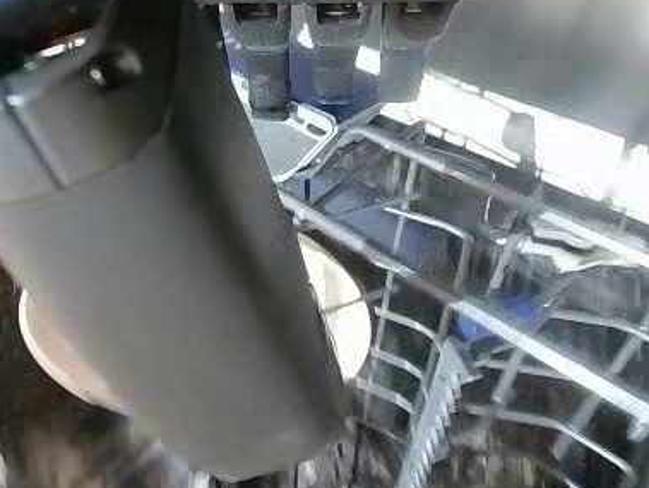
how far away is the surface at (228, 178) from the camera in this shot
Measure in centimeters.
6.7 cm
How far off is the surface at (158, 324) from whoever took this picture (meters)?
0.070 m
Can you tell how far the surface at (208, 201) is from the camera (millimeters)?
63 mm
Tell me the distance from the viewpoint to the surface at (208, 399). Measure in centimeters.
8.5 cm
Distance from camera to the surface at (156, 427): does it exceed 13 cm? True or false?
false
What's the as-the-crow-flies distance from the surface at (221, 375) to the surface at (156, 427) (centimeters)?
1.8 cm
